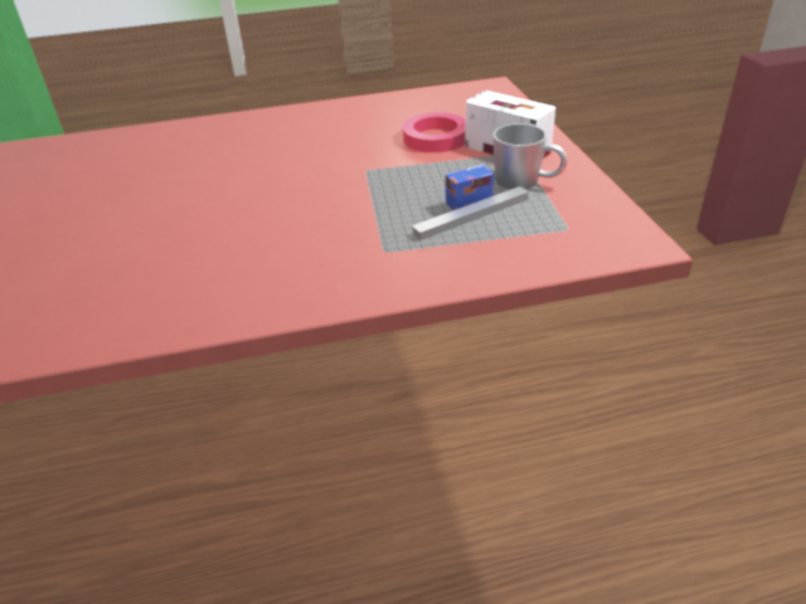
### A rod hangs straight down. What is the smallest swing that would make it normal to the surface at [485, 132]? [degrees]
90 deg

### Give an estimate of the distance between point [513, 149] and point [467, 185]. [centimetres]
9 cm

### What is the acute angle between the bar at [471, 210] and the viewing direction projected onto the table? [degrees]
61 deg

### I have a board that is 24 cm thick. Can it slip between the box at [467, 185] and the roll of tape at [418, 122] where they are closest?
no

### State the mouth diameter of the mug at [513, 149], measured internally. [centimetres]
7 cm

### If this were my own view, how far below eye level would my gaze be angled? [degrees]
38 deg

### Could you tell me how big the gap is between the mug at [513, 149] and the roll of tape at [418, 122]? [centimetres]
11 cm

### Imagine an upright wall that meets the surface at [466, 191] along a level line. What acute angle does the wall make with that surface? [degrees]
0 deg

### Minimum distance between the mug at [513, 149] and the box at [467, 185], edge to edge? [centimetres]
3 cm

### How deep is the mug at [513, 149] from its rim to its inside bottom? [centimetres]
7 cm

